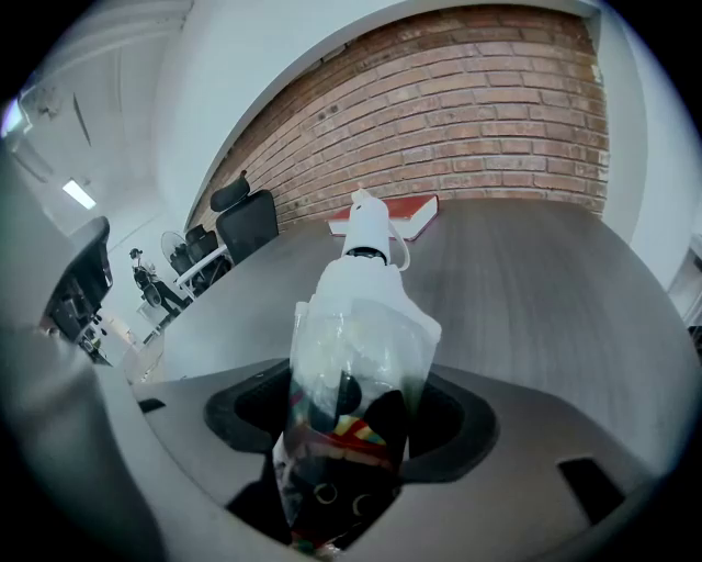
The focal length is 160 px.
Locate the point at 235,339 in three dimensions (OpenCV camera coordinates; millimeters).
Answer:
(-212, 114, 269)

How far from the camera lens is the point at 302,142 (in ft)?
2.298

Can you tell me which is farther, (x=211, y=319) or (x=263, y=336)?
(x=211, y=319)

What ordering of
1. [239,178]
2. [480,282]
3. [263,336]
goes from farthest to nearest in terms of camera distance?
1. [239,178]
2. [263,336]
3. [480,282]

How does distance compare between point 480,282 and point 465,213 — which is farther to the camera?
point 465,213

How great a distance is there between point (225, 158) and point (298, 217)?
911mm

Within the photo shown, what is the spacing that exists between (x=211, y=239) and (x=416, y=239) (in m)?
2.732

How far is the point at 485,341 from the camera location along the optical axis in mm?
138

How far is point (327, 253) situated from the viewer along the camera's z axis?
17.15 inches

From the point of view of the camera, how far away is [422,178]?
0.574m

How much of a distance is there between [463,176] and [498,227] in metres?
0.375

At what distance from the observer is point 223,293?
0.469 m

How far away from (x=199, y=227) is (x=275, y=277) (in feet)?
7.933

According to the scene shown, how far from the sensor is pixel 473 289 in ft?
0.635

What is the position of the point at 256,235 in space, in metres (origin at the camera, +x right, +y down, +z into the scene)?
(-0.585, -0.284, 0.969)

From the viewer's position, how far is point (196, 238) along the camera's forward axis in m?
1.752

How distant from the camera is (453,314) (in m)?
0.179
